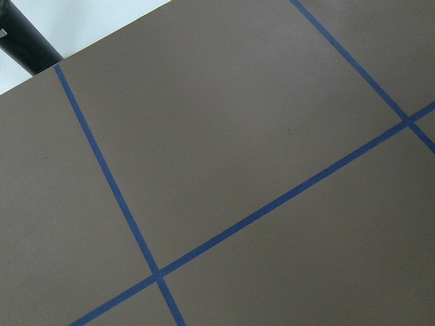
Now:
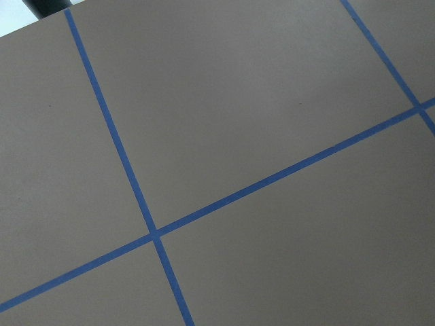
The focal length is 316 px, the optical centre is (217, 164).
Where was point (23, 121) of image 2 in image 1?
[22, 175]
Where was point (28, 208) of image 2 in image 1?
[31, 260]
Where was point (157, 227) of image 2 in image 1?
[159, 268]
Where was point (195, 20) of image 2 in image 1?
[179, 60]
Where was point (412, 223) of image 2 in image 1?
[416, 238]
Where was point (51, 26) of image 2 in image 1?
[42, 82]
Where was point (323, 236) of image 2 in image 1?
[328, 260]
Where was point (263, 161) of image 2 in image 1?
[259, 190]
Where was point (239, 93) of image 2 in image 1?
[228, 125]
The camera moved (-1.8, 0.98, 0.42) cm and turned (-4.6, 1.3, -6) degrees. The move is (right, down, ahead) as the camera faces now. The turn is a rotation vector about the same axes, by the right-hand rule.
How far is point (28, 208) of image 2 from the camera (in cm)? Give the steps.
Match in image 1: (31, 260)
Lens distortion: small
With the camera's turn undone = (31, 260) rotated by (4.6, -1.3, 6) degrees = (17, 214)
Parallax in x = 17 - 28 = -11 px
Pixels from centre = 17 - 217 = -200 px
Depth = (focal length * move right - pixels from centre * move ahead) / parallax = (316 * (-1.8) - (-200) * 0.42) / (-11) = (-568.8 - (-84)) / (-11) = -484.8 / (-11) = 44.1 cm
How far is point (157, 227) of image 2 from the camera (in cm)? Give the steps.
Match in image 1: (159, 268)
Lens distortion: small
With the camera's turn undone = (159, 268) rotated by (4.6, -1.3, 6) degrees = (144, 234)
Parallax in x = 144 - 157 = -13 px
Pixels from centre = 144 - 217 = -73 px
Depth = (focal length * move right - pixels from centre * move ahead) / parallax = (316 * (-1.8) - (-73) * 0.42) / (-13) = (-568.8 - (-30.66)) / (-13) = -538.14 / (-13) = 41.4 cm
